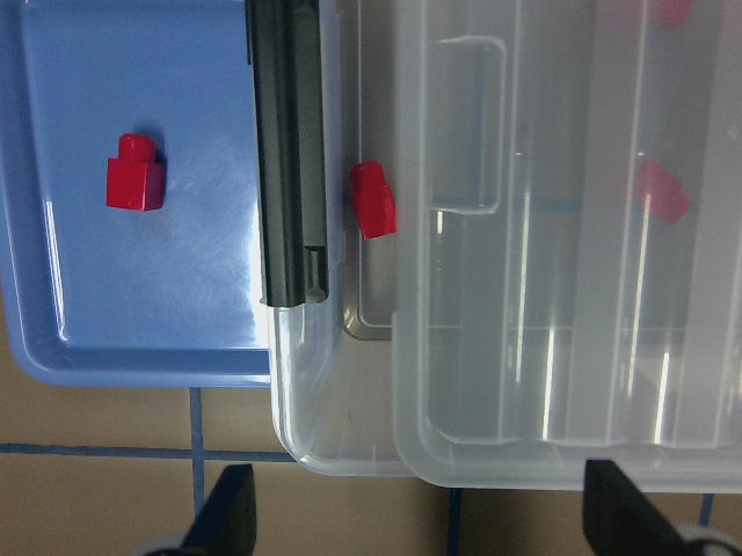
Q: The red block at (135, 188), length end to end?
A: I'd put the red block at (135, 188) at 0.058 m.
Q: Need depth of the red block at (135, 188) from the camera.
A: Estimated at 0.416 m.
